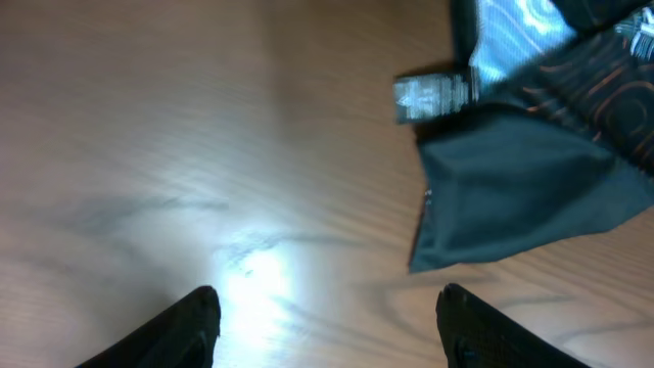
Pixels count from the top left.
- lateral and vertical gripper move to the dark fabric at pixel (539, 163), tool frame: Right by 15.4 centimeters, down by 2.0 centimeters
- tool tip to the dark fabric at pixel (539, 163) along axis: 15.4 centimeters
